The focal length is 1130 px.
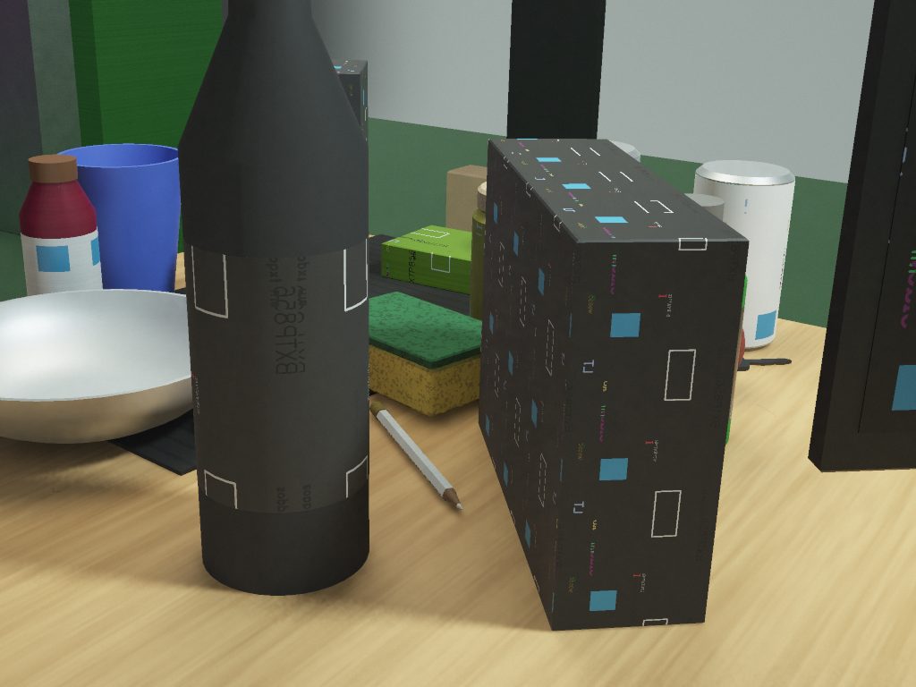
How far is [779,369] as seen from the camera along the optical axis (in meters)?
0.754

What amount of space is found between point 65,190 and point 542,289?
1.334 feet

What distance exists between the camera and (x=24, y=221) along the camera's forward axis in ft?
2.435

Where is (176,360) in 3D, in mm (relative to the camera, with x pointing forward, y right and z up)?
(700, -174, -10)

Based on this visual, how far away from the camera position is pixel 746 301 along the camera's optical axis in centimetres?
76.7

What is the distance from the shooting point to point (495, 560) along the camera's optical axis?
1.699 feet

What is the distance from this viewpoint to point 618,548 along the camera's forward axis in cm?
45.6

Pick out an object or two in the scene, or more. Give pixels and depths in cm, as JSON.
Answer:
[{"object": "pencil", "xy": [415, 454], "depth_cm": 60.3}, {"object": "bottle", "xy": [58, 229], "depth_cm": 74.0}]

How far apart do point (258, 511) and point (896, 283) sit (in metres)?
0.281

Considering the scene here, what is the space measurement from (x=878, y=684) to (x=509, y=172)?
0.899ft

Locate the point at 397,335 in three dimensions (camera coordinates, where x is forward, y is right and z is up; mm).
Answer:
(683, -36, 5)

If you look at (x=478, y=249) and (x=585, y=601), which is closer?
(x=585, y=601)

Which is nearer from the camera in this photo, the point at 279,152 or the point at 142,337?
the point at 279,152

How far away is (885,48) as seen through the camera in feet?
0.876

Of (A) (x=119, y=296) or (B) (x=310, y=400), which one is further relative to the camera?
(A) (x=119, y=296)

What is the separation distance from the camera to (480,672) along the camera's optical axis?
1.443ft

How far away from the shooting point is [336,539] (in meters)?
0.489

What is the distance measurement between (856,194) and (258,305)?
239 millimetres
